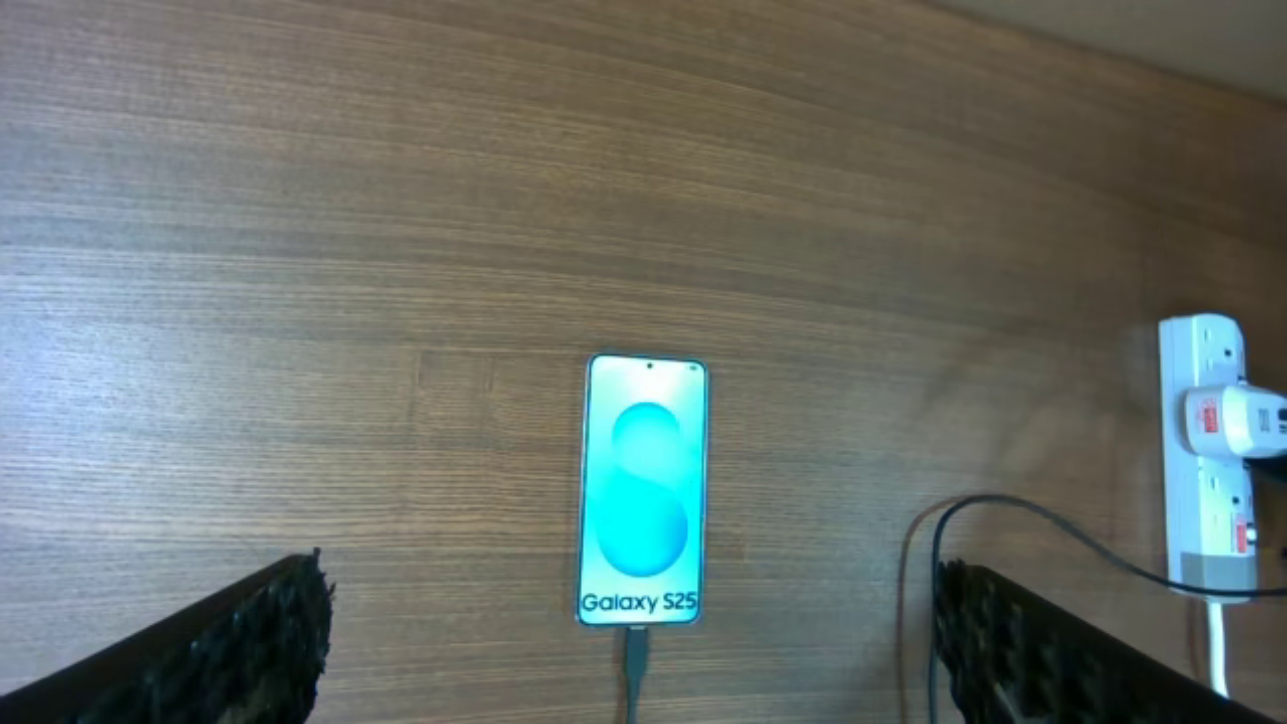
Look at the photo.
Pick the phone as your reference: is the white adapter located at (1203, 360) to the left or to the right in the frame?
right
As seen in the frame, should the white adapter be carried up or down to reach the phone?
down
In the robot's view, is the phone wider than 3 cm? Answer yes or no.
yes
